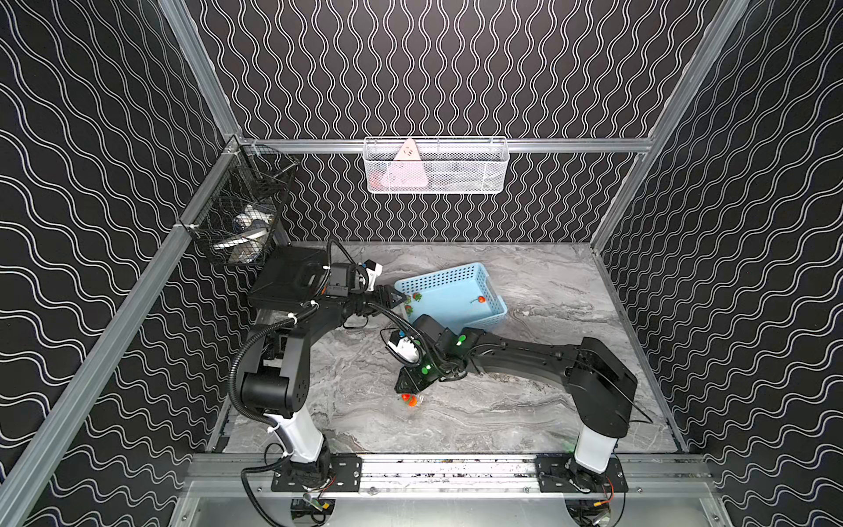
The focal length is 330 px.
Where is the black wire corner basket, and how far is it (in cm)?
(244, 196), 102.5 cm
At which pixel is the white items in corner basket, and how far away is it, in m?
(252, 225), 0.882 m
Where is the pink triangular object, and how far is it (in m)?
(406, 169), 0.874 m
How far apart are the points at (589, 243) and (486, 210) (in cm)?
43.9
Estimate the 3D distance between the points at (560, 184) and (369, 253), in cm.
69.8
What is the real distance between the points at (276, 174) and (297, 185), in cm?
14.9
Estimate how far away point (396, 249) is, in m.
1.207
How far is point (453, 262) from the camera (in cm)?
117.8
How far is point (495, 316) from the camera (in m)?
0.939
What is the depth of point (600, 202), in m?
1.126
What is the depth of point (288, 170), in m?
0.936
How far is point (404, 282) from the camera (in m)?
1.021
